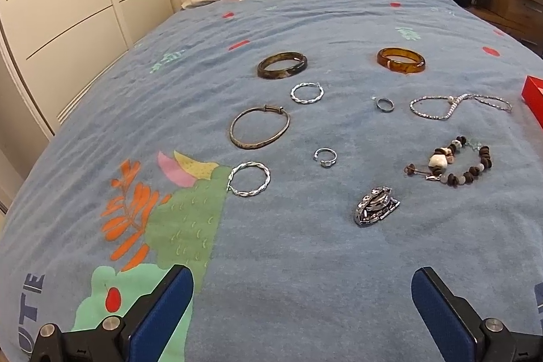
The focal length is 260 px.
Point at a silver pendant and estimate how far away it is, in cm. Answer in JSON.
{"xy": [378, 204], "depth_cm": 20.8}
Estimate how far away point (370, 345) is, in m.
0.143
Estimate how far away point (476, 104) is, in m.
0.274
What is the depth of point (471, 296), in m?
0.149
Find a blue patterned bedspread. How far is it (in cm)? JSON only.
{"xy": [302, 347], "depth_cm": 14.8}
